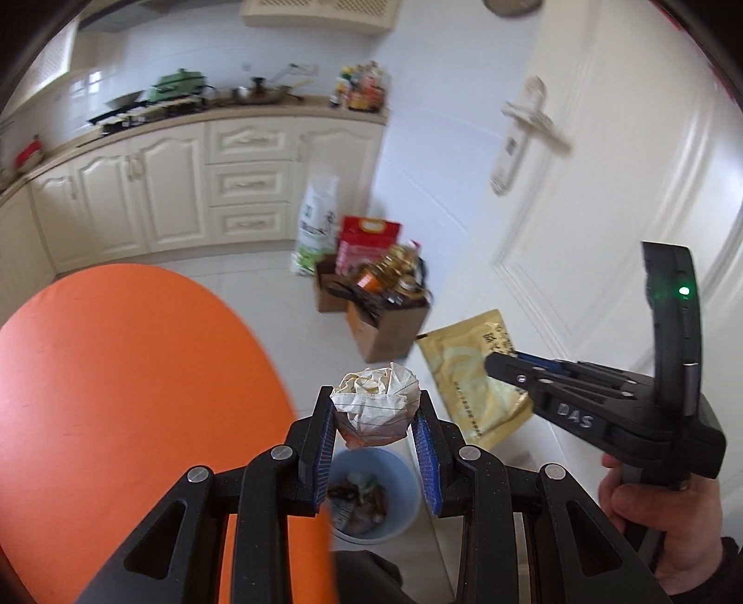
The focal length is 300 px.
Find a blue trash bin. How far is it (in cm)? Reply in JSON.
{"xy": [400, 469], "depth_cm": 73.4}
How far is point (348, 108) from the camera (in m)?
1.07
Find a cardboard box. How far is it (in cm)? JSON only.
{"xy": [386, 325], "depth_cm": 95.8}
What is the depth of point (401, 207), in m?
1.12
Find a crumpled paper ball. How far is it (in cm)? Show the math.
Position in the image: (377, 403)
Opposite edges: (336, 415), (419, 397)
Size in pixels = sqrt((419 - 336)**2 + (415 - 397)**2) = 85 px
Physical size ~ 3.1 cm
Depth = focal length * physical size / size in pixels = 300 * 3.1 / 85 = 10.9 cm
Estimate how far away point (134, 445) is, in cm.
13.8
